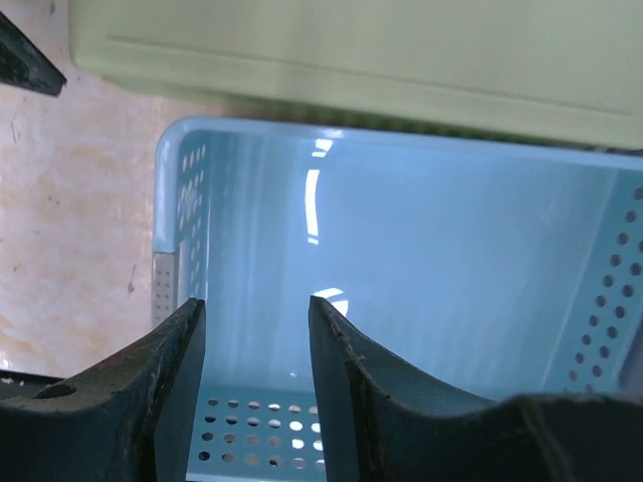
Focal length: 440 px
Q1. whats the distance to the blue basket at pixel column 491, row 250 from the gripper fingers
Roughly is fine.
A1. Approximately 22 centimetres

